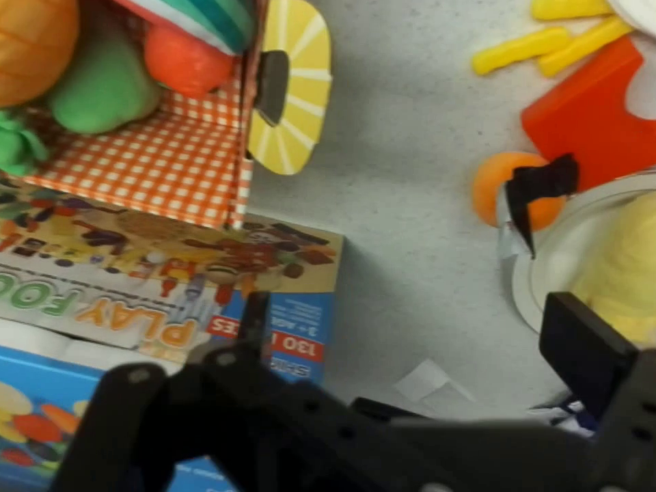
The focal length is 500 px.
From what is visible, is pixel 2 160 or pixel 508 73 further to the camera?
pixel 508 73

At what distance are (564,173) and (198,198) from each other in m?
0.216

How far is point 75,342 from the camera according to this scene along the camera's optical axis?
25.1 centimetres

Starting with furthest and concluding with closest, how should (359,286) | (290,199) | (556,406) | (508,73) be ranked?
(556,406) → (359,286) → (290,199) → (508,73)

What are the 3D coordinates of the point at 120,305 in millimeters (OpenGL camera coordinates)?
(-116, -33, -274)

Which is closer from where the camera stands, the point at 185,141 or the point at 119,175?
the point at 119,175

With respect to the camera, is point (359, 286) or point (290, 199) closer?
point (290, 199)

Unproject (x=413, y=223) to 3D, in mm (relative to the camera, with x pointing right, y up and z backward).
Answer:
(63, 17, -380)

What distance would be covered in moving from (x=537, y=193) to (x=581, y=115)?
0.051m

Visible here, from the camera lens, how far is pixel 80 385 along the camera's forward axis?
24.3cm

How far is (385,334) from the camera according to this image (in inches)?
17.44

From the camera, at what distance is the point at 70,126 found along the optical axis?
0.287 m

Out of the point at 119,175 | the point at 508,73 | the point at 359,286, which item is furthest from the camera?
the point at 359,286

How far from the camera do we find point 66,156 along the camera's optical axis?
0.956 feet

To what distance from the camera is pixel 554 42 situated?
29.4cm

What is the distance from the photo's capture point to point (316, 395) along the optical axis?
9.5 centimetres

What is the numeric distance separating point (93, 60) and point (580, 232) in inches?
13.13

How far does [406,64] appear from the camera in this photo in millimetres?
318

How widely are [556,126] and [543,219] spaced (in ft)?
0.182

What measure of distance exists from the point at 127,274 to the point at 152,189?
5.4 centimetres

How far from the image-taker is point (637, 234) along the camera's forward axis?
1.038 feet

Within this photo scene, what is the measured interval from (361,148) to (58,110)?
7.55 inches

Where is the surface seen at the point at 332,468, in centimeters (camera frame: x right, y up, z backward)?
(0.1, -3.5, -7.9)
